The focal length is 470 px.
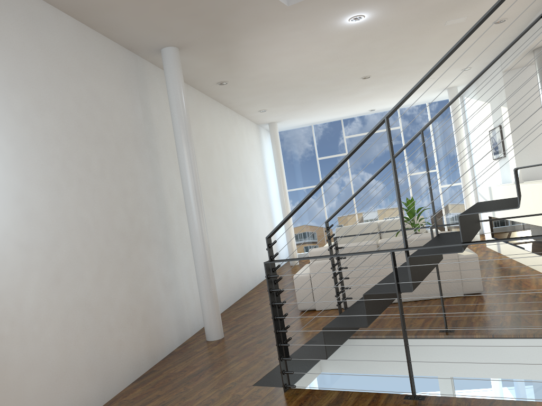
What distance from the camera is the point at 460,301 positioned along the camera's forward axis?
3835 mm

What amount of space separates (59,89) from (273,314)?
1821 millimetres

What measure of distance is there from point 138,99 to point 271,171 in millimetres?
4664

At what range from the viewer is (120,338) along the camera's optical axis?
3.02m

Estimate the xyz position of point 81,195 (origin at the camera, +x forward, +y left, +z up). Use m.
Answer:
(2.84, 1.15, 0.12)

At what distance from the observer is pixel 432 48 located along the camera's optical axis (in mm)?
4954

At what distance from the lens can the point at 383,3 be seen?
358cm

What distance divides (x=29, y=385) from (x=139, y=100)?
2.32 meters

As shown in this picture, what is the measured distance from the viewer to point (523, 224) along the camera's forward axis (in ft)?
15.7

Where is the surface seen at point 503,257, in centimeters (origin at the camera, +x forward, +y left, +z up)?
(556, -275, -50)

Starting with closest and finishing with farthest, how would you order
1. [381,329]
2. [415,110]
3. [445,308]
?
[381,329], [445,308], [415,110]

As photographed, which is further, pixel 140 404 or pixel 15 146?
pixel 140 404

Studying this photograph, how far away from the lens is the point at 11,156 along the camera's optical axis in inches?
91.9

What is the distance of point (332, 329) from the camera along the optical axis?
2.55 meters

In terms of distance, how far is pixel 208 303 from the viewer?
380 cm

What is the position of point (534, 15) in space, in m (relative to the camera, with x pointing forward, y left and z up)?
(4.39, -2.47, 1.88)

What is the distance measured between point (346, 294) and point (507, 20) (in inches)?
118

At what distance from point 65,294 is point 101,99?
1.40 meters

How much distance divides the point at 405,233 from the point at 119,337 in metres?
1.92

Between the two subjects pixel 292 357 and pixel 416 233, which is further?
pixel 416 233

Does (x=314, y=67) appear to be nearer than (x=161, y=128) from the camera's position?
No

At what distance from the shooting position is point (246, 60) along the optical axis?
4.40 m

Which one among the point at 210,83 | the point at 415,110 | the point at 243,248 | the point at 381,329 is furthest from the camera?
the point at 415,110
